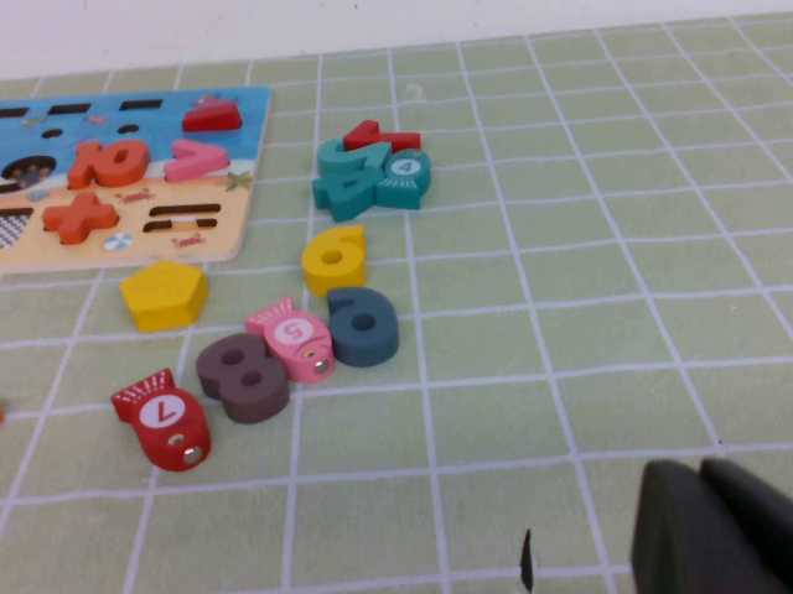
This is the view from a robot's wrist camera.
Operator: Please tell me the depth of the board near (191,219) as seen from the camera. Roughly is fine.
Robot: 39 centimeters.
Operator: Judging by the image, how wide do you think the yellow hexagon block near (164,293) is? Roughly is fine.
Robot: 4 centimeters.
